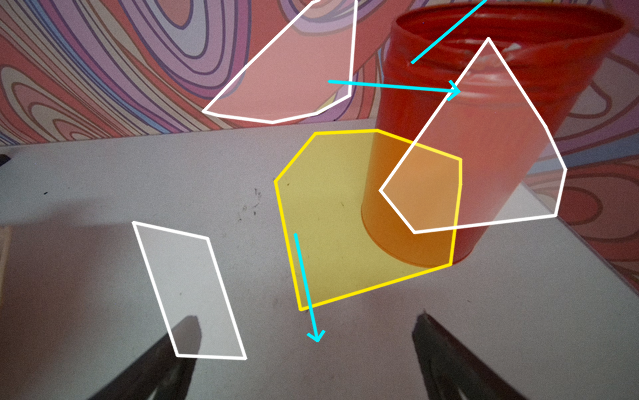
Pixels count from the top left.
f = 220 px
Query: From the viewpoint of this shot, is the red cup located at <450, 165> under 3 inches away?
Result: no
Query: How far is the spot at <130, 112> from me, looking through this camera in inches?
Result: 15.7
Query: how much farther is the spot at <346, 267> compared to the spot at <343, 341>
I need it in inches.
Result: 1.5
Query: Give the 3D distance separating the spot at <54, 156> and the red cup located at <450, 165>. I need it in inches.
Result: 21.1
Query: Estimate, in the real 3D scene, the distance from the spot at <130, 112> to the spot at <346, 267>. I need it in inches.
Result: 17.7
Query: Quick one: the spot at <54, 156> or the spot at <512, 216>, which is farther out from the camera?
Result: spot at <54, 156>
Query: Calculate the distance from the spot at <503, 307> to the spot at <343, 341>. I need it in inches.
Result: 4.8
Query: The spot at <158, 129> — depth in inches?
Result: 16.5
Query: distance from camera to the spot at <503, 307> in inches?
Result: 6.5
